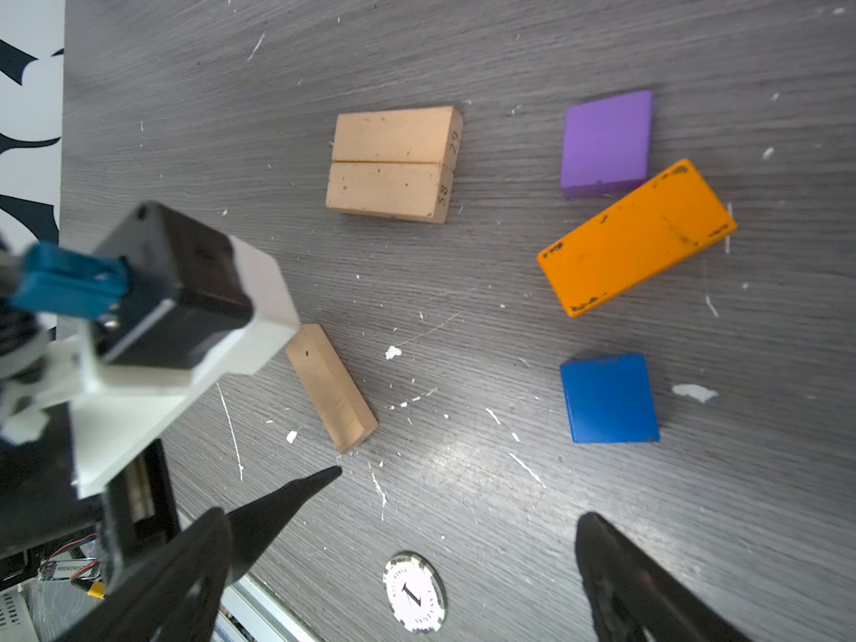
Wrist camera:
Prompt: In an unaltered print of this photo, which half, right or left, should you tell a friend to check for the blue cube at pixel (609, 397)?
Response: right

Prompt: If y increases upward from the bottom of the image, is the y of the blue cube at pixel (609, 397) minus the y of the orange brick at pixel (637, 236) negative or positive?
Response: negative

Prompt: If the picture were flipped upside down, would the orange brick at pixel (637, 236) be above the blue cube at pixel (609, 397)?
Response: no

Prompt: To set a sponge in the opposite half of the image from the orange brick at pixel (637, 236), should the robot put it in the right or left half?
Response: left

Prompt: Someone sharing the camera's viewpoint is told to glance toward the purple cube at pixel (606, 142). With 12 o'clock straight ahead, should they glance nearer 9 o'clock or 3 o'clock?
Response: 3 o'clock

